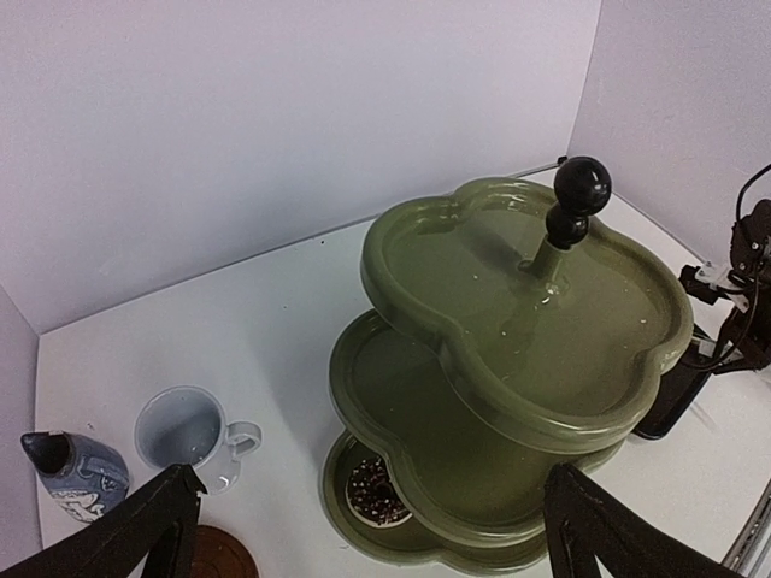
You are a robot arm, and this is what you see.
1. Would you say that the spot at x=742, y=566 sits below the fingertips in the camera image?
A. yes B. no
A
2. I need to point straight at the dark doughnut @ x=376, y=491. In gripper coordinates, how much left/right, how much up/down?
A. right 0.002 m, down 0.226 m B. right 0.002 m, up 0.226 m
A
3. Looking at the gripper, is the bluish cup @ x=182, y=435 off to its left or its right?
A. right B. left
B
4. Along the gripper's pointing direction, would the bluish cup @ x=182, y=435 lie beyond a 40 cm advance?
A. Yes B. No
B
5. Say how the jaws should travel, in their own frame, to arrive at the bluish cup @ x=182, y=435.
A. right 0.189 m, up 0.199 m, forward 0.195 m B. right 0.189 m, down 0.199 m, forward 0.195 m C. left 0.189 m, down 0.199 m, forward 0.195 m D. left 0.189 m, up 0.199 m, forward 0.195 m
C
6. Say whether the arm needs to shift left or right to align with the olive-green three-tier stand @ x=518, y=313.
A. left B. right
B
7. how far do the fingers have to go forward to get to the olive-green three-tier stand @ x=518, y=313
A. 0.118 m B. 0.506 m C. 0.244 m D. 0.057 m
A
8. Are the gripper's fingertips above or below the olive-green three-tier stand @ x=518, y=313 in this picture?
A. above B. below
B
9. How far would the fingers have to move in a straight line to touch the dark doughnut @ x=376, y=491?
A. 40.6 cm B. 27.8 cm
B
